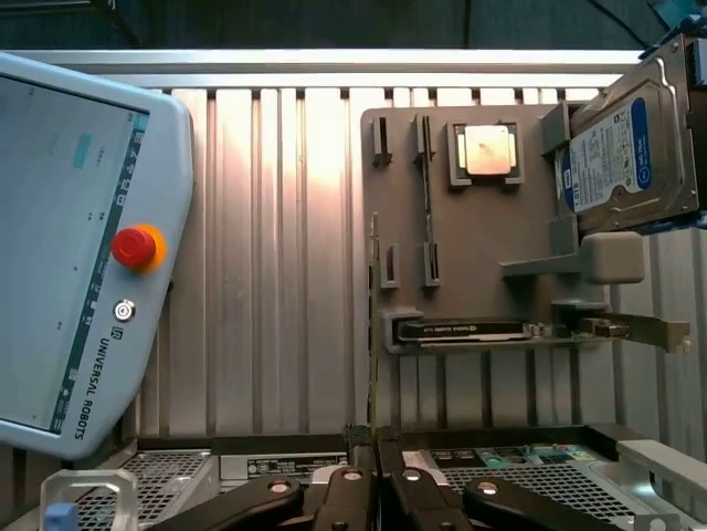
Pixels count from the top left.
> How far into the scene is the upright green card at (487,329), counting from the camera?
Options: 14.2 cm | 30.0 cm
30.0 cm
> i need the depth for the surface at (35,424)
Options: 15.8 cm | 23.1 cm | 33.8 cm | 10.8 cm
33.8 cm
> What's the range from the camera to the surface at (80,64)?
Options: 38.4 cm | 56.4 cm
38.4 cm
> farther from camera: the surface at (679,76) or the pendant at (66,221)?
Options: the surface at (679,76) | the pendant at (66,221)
the pendant at (66,221)
